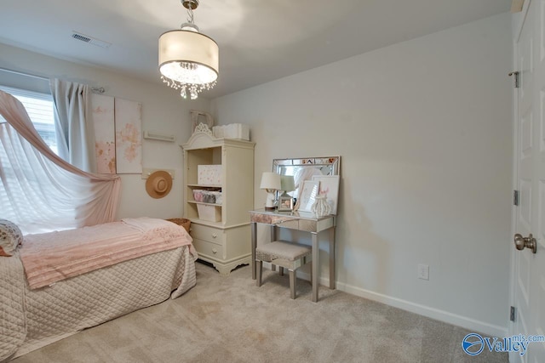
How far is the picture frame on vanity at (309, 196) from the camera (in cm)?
275.8
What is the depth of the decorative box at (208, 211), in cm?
334.2
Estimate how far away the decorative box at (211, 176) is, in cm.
333.6
